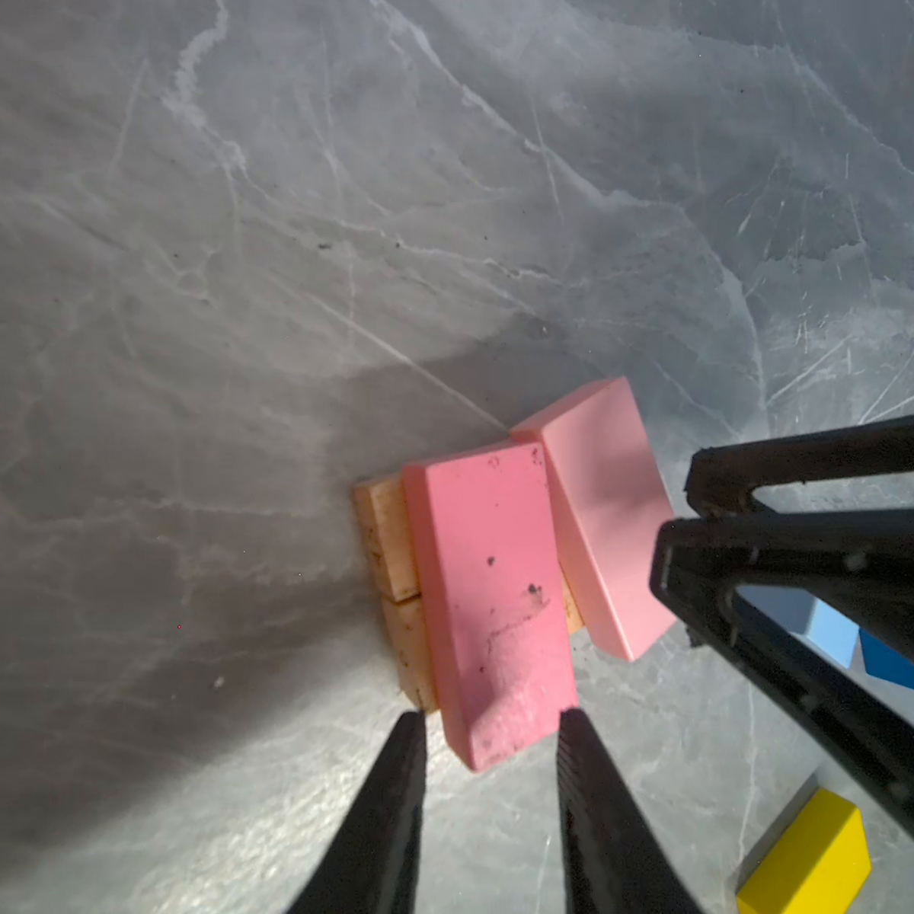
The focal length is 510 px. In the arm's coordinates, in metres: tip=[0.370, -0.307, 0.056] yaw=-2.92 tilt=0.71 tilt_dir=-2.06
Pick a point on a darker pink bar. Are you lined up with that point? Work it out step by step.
Darker pink bar: pixel (493, 585)
Where the gripper would land if lowered straight down: (461, 719)
Offset right in the image ~ 0.006 m
Offset up in the image ~ 0.024 m
Image right, in the arm's axes = (cos(yaw), sin(yaw)) = (cos(-2.92), sin(-2.92)) = (-0.976, -0.220)
Image up, in the arm's axes = (-sin(yaw), cos(yaw)) = (0.220, -0.976)
Move = offset right * image right + offset up * image up = 0.006 * (-0.976, -0.220) + 0.024 * (0.220, -0.976) = (-0.001, -0.025) m
Target = tip + move = (0.370, -0.307) + (-0.001, -0.025) = (0.369, -0.332) m
Length of the move = sqrt((-0.001)**2 + (-0.025)**2) = 0.025 m
Lined up (within 0.02 m)? 0.025 >= 0.02, so no
